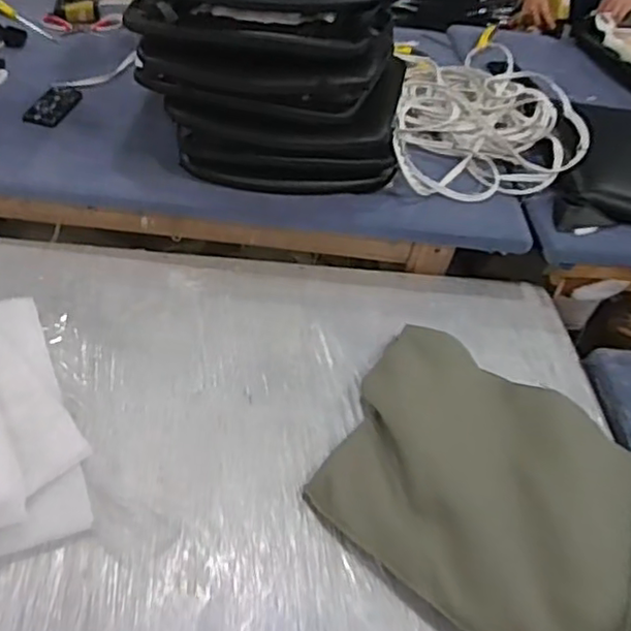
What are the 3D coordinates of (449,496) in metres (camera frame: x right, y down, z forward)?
(0.187, 0.270, 1.008)

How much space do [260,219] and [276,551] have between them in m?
0.709

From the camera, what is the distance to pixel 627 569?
0.970 m

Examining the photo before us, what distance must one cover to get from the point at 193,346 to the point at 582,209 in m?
0.820

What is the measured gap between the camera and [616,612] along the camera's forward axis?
886 mm

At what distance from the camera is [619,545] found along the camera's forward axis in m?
1.001

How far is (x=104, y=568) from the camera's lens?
858 millimetres

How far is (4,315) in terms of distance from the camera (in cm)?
109.7

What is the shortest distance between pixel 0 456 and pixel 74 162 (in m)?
0.697

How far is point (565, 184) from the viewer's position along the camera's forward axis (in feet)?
4.720

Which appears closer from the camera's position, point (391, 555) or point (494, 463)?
point (391, 555)

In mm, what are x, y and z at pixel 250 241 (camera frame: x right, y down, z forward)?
(-154, -160, 1417)

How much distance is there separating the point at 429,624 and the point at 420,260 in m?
0.737

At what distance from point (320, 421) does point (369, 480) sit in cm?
14.6

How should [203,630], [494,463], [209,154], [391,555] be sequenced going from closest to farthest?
[203,630] → [391,555] → [494,463] → [209,154]

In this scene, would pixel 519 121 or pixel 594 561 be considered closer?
pixel 594 561

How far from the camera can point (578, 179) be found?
1437mm

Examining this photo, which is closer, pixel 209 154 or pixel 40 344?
pixel 40 344

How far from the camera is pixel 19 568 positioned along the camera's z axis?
0.835 m

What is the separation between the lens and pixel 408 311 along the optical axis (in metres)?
1.351

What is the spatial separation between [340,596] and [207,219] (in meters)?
0.809

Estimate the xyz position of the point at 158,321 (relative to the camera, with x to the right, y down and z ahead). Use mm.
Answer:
(-307, 14, 1208)

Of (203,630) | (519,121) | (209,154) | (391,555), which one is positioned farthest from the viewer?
(519,121)
